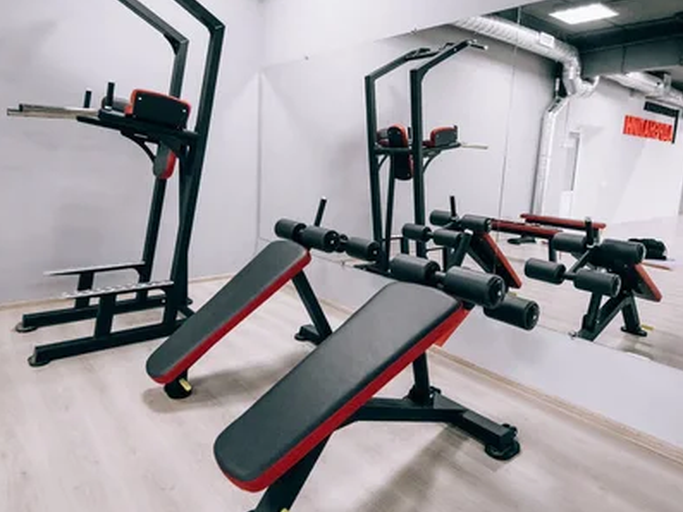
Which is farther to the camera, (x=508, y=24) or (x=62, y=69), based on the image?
(x=62, y=69)

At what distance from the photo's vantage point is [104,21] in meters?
3.30

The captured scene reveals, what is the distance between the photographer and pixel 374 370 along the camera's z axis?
1470 millimetres

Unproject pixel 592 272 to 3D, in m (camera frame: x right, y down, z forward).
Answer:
(1.16, 0.07, 2.10)

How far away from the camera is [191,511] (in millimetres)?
1565

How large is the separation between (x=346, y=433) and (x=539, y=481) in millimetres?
787

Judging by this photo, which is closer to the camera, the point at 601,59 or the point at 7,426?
the point at 7,426

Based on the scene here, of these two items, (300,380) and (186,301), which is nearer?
(300,380)

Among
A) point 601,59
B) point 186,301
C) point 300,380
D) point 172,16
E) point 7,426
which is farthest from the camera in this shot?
point 172,16

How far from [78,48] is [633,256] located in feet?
12.8

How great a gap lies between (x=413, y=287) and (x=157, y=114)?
68.3 inches

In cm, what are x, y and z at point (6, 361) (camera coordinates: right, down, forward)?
(-189, 59, 250)

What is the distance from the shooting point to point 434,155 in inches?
123

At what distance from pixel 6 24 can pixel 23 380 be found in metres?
2.41

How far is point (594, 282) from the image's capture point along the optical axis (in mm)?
2063

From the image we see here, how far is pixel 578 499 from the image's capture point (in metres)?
1.71

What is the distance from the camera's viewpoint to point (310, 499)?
1657mm

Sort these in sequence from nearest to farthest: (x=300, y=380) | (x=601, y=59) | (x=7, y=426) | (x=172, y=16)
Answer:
(x=300, y=380) → (x=7, y=426) → (x=601, y=59) → (x=172, y=16)

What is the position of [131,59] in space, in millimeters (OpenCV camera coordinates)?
(-1709, -1605, 3486)

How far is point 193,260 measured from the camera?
4.22m

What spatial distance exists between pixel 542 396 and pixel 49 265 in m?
3.52

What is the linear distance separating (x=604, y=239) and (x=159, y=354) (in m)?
2.38

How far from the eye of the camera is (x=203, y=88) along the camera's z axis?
2.67 metres
